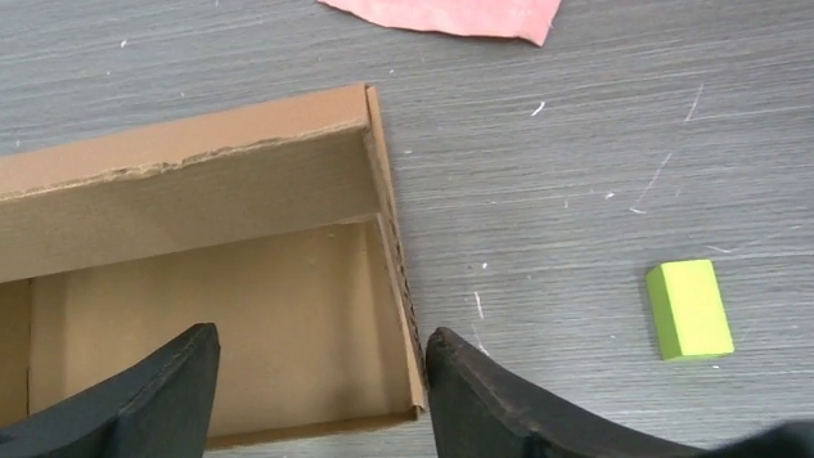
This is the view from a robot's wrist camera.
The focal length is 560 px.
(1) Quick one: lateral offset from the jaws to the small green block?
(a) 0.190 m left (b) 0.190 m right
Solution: (b) 0.190 m right
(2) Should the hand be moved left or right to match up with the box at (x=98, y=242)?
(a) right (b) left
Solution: (b) left
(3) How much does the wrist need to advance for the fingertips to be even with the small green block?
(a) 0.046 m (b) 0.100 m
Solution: (b) 0.100 m
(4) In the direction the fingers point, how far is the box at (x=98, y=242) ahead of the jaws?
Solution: 0.022 m
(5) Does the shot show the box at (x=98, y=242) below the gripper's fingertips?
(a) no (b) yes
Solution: (a) no
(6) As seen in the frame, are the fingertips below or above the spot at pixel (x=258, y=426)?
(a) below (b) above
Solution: (b) above
